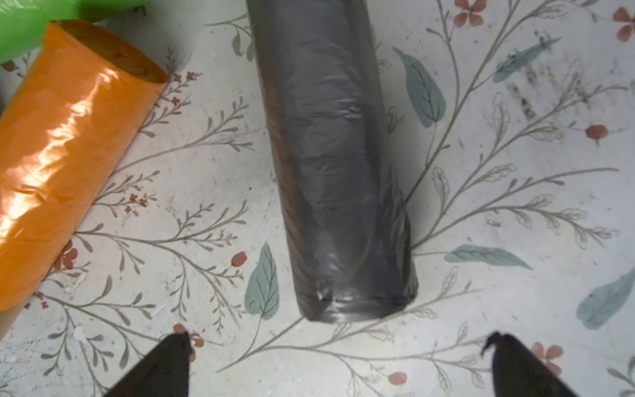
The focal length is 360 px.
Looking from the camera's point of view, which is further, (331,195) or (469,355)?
(469,355)

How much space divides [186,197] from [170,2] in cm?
8.7

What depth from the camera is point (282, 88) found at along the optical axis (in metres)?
0.126

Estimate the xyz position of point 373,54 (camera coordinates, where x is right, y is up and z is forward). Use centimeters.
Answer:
(2.1, 5.0, 12.6)

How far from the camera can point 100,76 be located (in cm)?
13.5

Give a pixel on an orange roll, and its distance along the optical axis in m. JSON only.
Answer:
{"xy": [35, 181], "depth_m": 0.147}

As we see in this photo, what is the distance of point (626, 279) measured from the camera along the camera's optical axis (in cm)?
14.2

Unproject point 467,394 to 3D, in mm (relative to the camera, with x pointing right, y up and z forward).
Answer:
(66, -78, 163)

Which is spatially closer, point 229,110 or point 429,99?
point 429,99

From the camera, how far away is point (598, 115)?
0.135m

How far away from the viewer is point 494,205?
14.9cm

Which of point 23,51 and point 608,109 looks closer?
point 608,109

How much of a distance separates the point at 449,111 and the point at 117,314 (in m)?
0.185

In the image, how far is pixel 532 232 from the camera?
147 millimetres

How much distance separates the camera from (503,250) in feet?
0.495

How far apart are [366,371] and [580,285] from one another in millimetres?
98

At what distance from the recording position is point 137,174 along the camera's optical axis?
0.602ft

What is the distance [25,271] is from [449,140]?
0.616ft
